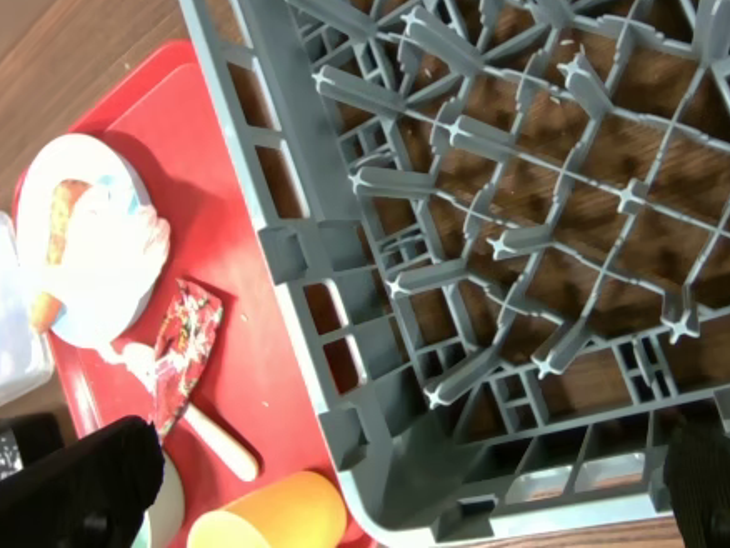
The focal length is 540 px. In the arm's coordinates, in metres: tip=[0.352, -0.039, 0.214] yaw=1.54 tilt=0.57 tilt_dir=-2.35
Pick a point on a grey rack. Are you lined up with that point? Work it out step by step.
Grey rack: at (442, 487)
Spot straight below the gripper: (583, 292)
Gap right in the picture ~ -0.060 m
Gap up in the picture ~ -0.097 m
Picture right, in the arm's axes = (cos(yaw), sin(yaw)) = (cos(1.54), sin(1.54)) = (0.031, 1.000)
Picture up, in the arm's axes = (-sin(yaw), cos(yaw)) = (-1.000, 0.031)
Move = gap right * picture right + gap up * picture up = -0.060 * (0.031, 1.000) + (-0.097) * (-1.000, 0.031) = (0.095, -0.063) m
Goal = tip + move = (0.352, -0.039) + (0.095, -0.063) = (0.447, -0.102) m
Length of the move = sqrt(0.095**2 + (-0.063)**2) = 0.114 m
Lined up (within 0.02 m)? 0.114 >= 0.02, so no
